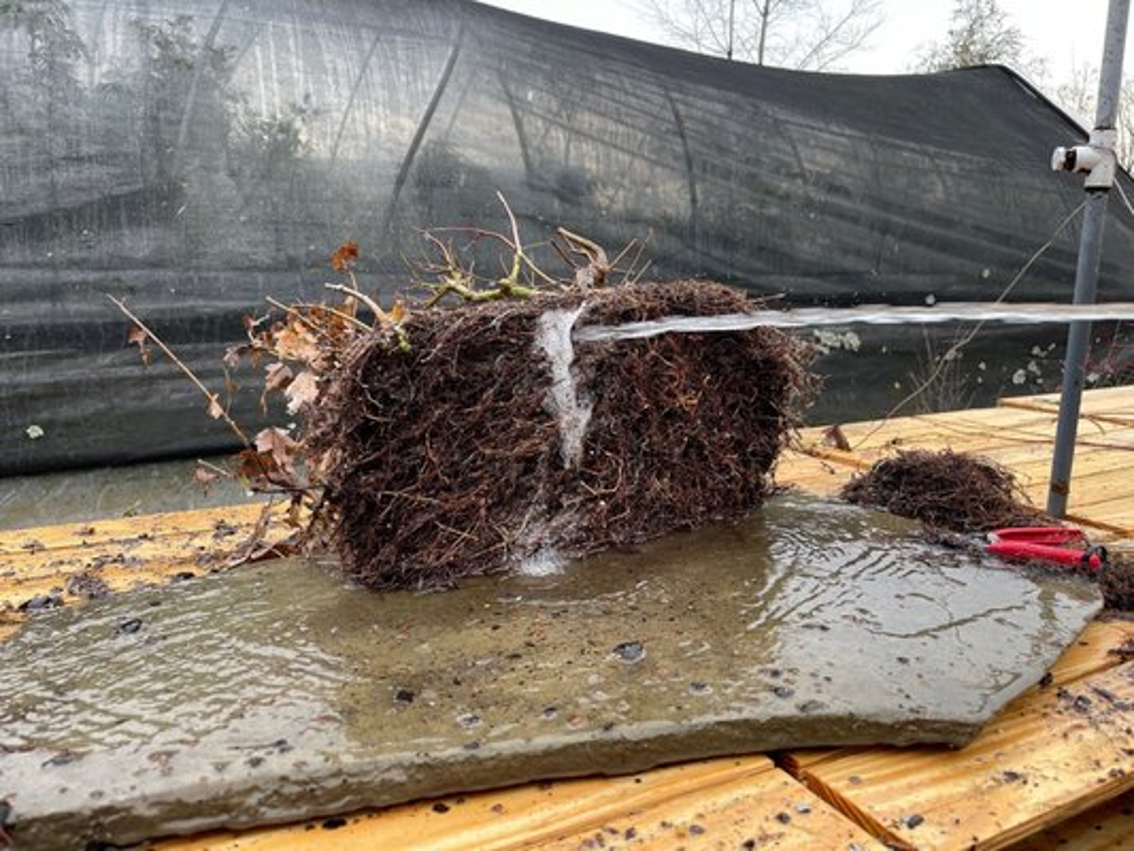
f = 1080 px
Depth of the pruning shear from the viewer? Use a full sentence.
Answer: The camera sees the pruning shear at a depth of 110.6 centimeters.
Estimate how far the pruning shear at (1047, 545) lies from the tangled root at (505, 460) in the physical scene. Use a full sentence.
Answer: The distance from the tangled root at (505, 460) to the pruning shear at (1047, 545) is 56.1 centimeters.
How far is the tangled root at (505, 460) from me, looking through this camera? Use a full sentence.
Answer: Measured from the camera, the tangled root at (505, 460) is 105.3 centimeters away.
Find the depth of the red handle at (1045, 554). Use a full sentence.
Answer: By my estimate, the red handle at (1045, 554) is 108.1 centimeters from the camera.
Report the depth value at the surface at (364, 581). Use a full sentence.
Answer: From the viewpoint of this photo, the surface at (364, 581) is 104.3 centimeters away.
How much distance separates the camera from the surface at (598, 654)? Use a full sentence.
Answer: In this image, the depth of the surface at (598, 654) is roughly 89.1 centimeters.
